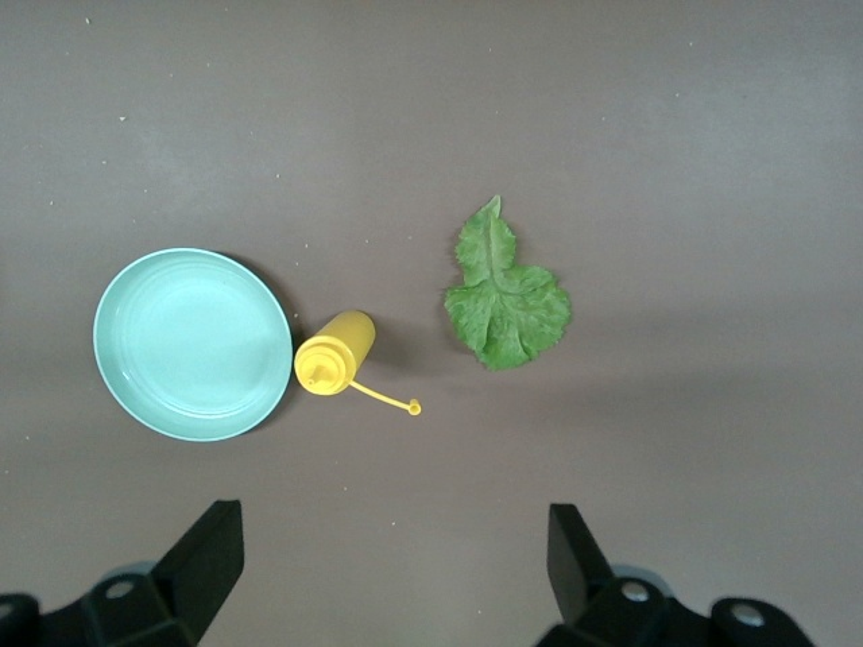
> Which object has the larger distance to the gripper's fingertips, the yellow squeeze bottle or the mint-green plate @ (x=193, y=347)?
the mint-green plate
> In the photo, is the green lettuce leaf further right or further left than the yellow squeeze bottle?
right
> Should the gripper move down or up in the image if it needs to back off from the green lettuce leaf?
down
